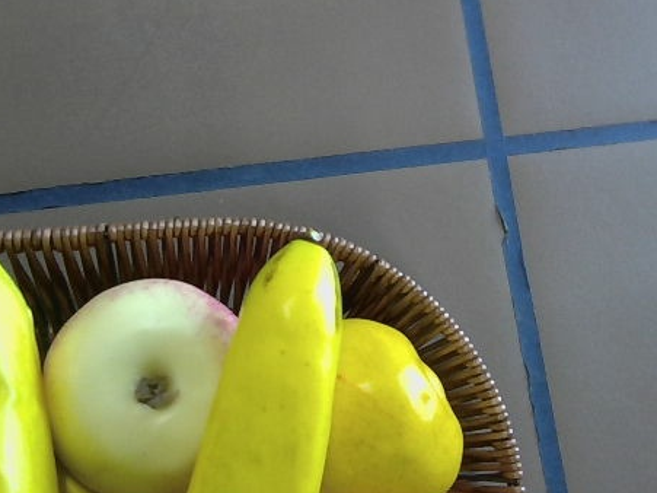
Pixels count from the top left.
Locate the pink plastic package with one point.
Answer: I can't find the pink plastic package in this picture.
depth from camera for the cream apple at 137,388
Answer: Depth: 22 centimeters.
